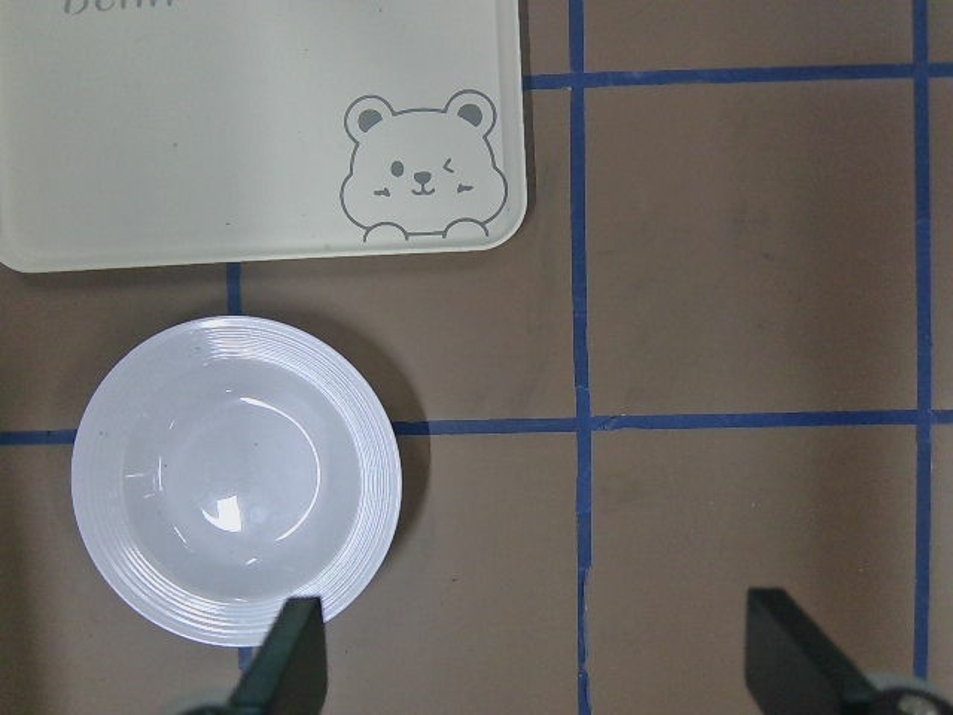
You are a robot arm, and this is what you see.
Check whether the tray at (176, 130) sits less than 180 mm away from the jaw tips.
No
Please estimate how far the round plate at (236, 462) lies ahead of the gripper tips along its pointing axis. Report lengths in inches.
Around 13 in forward.
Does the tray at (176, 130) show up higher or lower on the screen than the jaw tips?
The tray at (176, 130) is higher in the picture.
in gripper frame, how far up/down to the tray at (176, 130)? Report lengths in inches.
Go 7 in up.
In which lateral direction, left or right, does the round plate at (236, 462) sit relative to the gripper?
I'm going with left.
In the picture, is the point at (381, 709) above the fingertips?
No.
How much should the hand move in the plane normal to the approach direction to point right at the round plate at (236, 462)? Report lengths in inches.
You'd move 7 in left and 2 in down.
